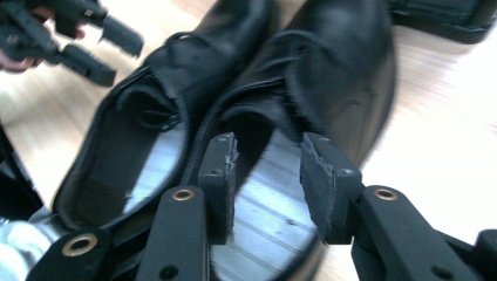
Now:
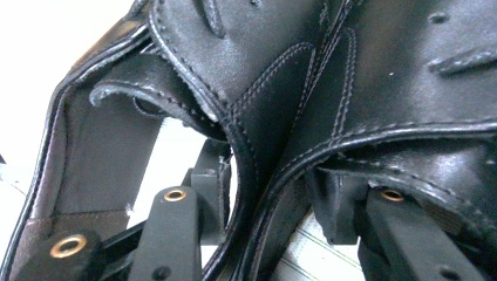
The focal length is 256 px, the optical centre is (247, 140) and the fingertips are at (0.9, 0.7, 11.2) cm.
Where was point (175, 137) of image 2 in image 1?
[162, 156]
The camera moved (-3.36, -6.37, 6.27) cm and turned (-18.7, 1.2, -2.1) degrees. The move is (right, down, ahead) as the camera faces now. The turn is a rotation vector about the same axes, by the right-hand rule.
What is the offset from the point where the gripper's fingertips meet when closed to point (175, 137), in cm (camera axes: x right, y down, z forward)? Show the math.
Same point in image 1: (162, 156)
Lens distortion: small
Without the rotation = (162, 156) rotated by (18.7, -1.2, 2.1) degrees = (154, 67)
Shift in y = 67 - 137 = -70 px
Pixels from centre = 67 - 140 = -73 px
Depth = (focal length * move down - pixels from centre * move ahead) / shift = (256 * (-6.37) - (-73) * 6.27) / (-70) = (-1630.72 - (-457.71)) / (-70) = -1173.01 / (-70) = 16.8 cm
Right of the camera = (x - centre x) * depth / focal length = (175 - 247) * 16.8 / 256 = -4.7 cm
Down from the camera = (y - centre y) * depth / focal length = (137 - 140) * 16.8 / 256 = -0.2 cm
Offset = (right, down, depth) - fingertips = (-4.7, -0.2, 16.8) - (0.9, 0.7, 11.2) = (-5.6, -0.9, 5.6) cm
If I closed now, would that point be between the fingertips? no
